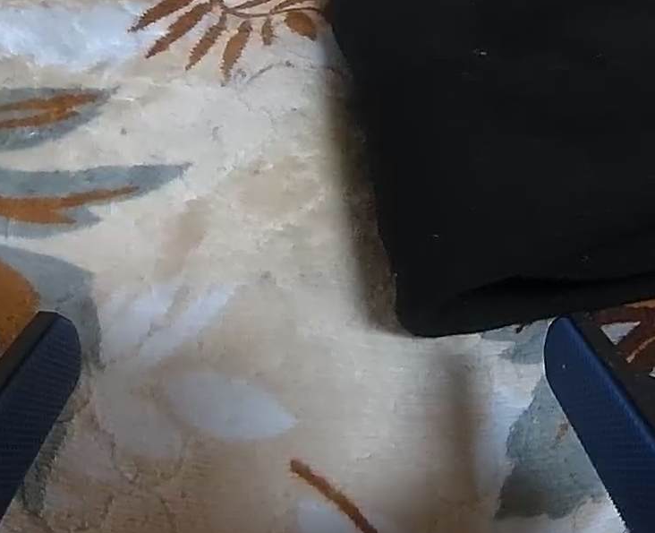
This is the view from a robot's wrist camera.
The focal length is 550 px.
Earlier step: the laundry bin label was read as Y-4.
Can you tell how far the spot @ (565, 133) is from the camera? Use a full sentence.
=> The spot @ (565, 133) lies at roughly 0.137m from the camera.
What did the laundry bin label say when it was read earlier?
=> The laundry bin label said Y-4.
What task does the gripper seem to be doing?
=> It seems to be handling a piece of black cloth, perhaps to fold it or pick it up.
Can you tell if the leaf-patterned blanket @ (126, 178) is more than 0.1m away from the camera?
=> yes
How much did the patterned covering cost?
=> Can't tell from the photo.
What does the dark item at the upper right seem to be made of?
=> It seems to be made of soft fabric.
